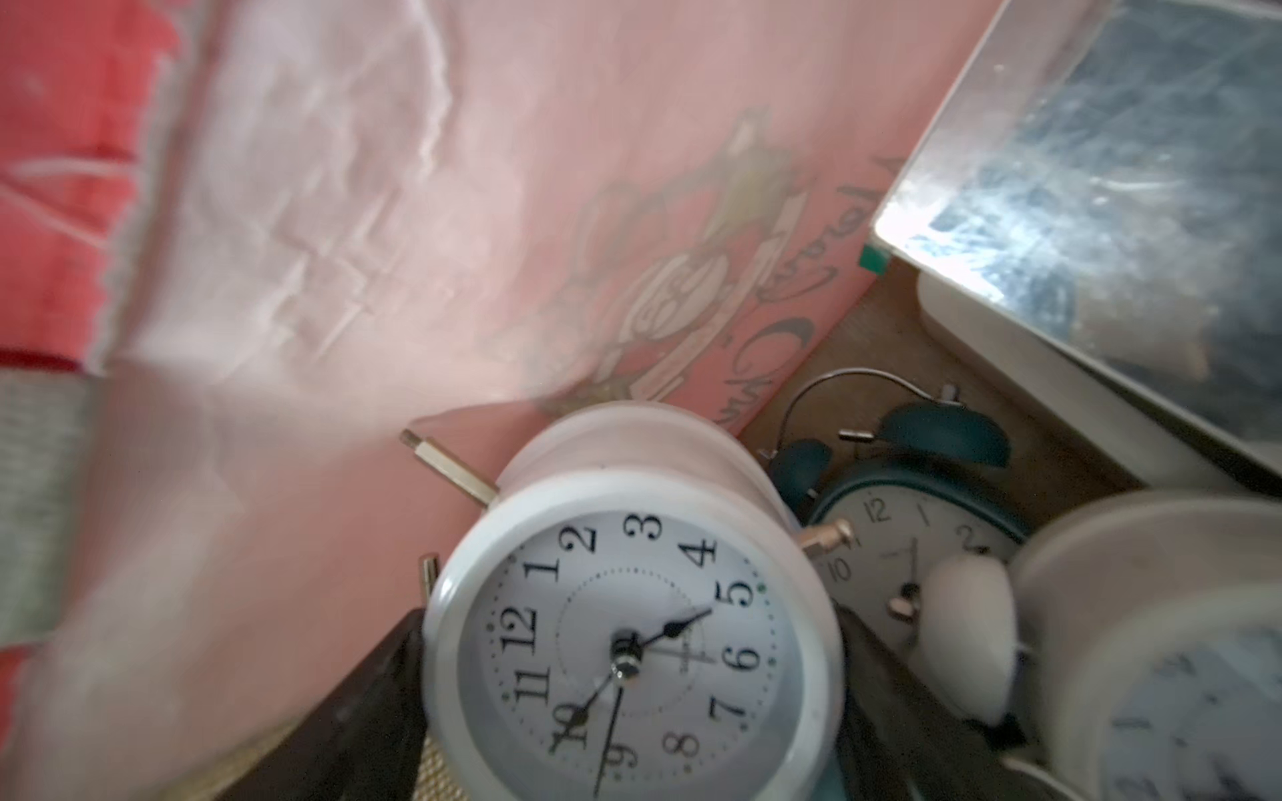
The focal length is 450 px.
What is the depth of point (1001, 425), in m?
0.167
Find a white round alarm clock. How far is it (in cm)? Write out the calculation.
Position in the image: (634, 646)
Opposite edges: (429, 601), (828, 601)
Size in the image = 828 − 429 = 399 px
True size ≈ 7.9 cm
Distance from the camera = focal length × true size / size in the image = 450 × 7.9 / 399 = 8.9 cm
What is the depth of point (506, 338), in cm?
10.4
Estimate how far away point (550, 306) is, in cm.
10.4
